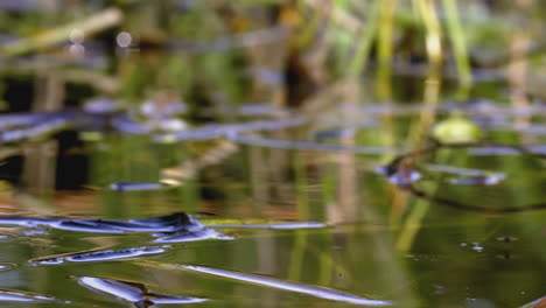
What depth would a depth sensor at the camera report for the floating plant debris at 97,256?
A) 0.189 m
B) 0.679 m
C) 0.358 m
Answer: B
